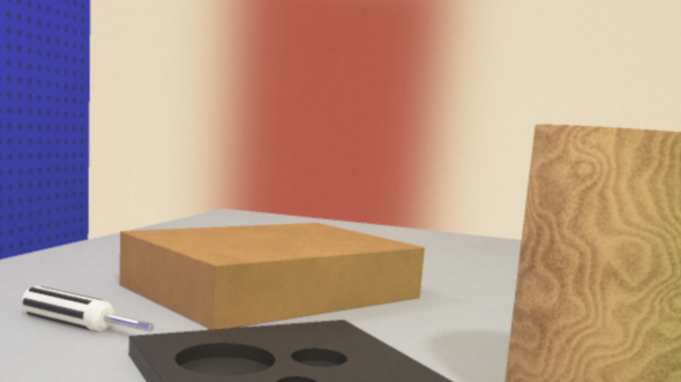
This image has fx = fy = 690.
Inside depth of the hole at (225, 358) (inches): 0.3 inches
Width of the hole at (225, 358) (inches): 2.1 inches
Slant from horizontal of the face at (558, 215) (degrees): 90 deg
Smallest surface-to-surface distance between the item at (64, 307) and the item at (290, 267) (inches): 1.7 inches
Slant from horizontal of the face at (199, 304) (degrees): 90 deg
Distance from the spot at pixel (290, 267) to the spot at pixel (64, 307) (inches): 6.0 inches
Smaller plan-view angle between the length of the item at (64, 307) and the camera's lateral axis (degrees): 26 deg
